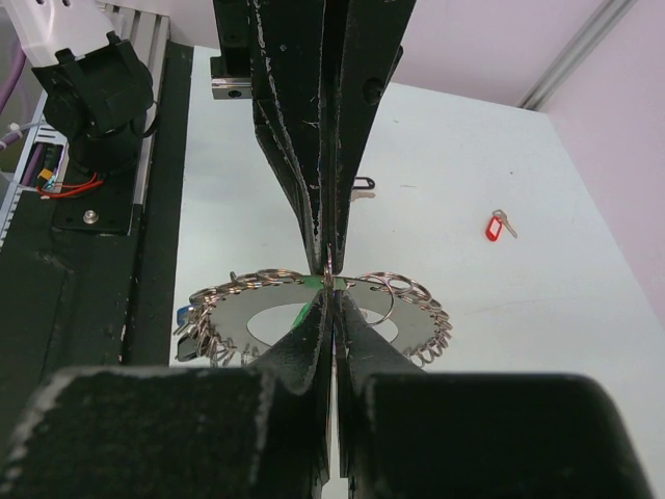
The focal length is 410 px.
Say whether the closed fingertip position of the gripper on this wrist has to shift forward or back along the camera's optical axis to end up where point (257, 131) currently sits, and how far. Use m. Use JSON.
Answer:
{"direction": "forward", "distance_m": 0.049}

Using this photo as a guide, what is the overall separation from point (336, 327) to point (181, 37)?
2.355 feet

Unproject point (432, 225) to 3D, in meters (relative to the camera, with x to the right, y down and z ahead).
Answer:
(0.137, -0.039, 0.581)

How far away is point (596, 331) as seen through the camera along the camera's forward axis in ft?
1.88

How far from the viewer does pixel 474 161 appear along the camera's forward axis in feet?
2.25

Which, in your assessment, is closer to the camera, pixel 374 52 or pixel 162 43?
pixel 374 52

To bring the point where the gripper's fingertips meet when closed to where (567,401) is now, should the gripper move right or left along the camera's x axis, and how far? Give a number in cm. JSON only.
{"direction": "right", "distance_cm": 2.0}

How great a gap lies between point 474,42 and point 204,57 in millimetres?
480

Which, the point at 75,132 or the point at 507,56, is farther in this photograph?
the point at 507,56

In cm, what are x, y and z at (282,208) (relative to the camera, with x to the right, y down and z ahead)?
(-6.9, -5.5, 51.4)

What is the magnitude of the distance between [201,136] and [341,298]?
0.47 meters

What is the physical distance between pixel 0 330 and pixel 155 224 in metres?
0.17

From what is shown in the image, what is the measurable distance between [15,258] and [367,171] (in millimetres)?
429

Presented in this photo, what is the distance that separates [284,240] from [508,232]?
1.158 ft

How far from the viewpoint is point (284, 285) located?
20.2cm

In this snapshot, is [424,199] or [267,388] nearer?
[267,388]

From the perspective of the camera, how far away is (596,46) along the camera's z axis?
73.8 cm

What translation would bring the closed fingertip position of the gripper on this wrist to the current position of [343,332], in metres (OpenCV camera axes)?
(0.003, 0.003, -0.048)

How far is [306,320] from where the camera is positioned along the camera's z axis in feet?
0.36

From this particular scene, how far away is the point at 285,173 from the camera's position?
0.18m

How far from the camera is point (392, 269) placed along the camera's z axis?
1.698ft

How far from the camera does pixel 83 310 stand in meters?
0.38

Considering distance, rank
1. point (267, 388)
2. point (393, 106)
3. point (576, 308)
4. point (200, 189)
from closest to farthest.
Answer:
1. point (267, 388)
2. point (200, 189)
3. point (576, 308)
4. point (393, 106)

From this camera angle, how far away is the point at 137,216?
0.45 m

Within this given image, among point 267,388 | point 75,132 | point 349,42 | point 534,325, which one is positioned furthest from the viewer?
point 534,325

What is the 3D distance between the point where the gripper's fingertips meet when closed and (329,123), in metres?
0.07

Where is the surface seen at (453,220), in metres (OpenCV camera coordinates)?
(0.171, -0.046, 0.597)
